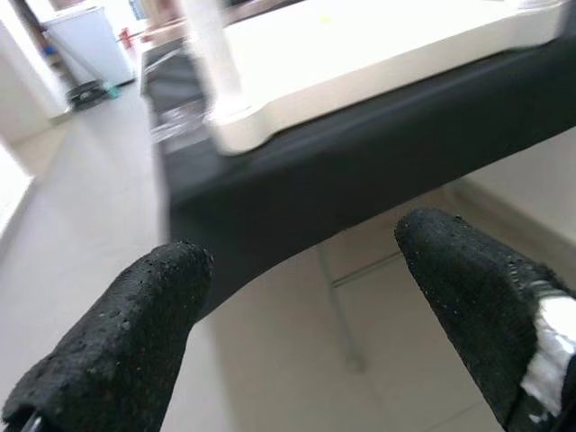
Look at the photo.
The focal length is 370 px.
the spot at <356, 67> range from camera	35 cm
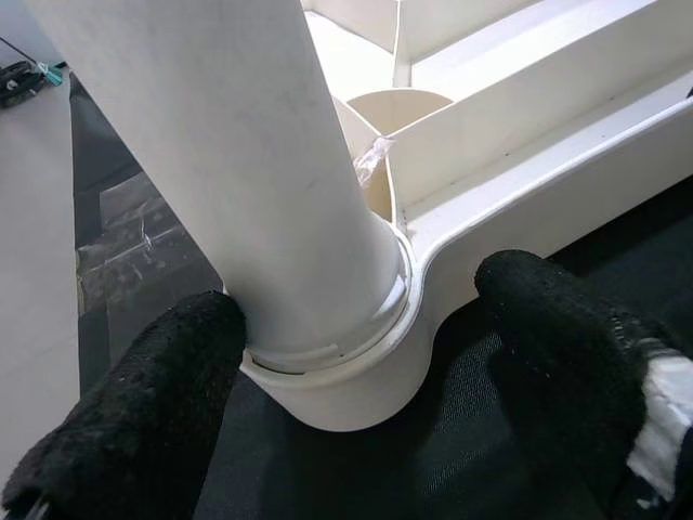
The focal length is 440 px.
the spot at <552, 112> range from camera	17 cm
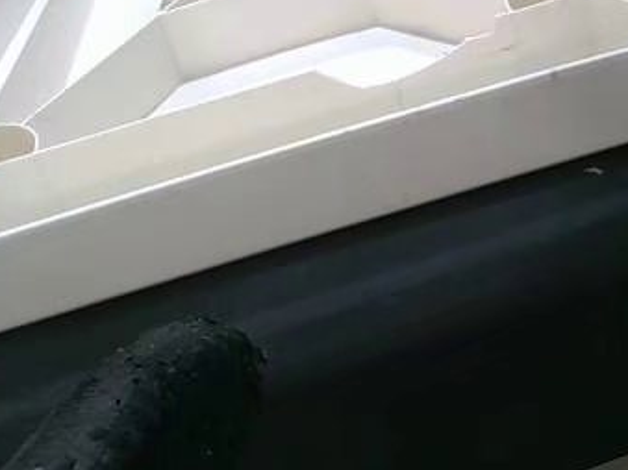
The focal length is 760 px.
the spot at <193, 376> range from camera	8 cm
